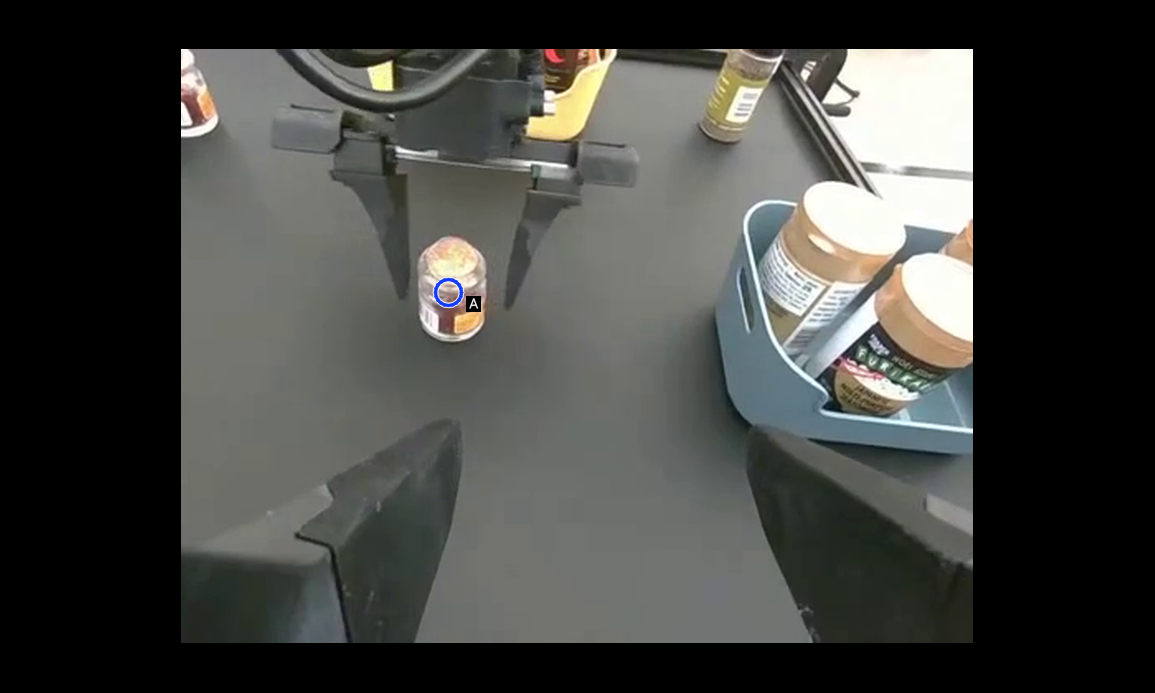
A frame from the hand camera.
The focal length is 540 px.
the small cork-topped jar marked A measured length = 65mm
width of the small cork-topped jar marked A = 41mm
